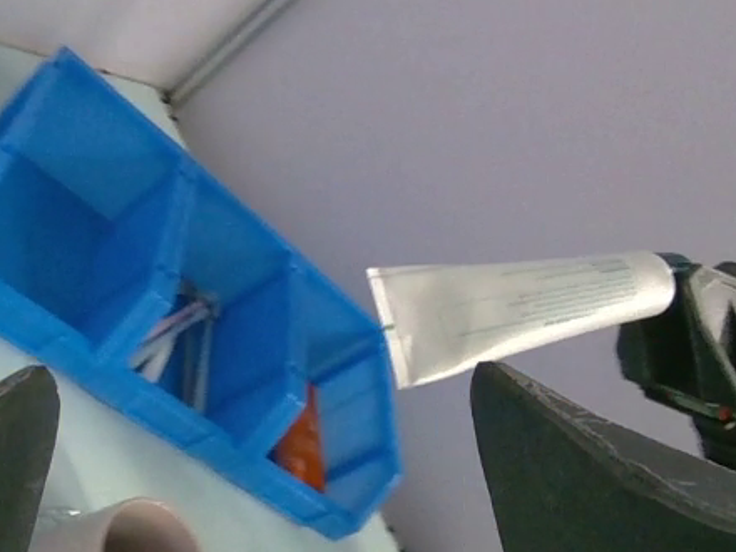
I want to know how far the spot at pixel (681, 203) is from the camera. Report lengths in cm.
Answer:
78.7 centimeters
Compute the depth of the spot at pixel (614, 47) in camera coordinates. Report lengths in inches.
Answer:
31.6 inches
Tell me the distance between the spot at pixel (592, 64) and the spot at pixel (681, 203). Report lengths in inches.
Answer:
6.8 inches
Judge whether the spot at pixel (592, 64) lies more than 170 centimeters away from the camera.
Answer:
no
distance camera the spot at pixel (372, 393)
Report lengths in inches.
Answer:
30.5 inches
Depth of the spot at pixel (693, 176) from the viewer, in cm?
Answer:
78.2 centimeters
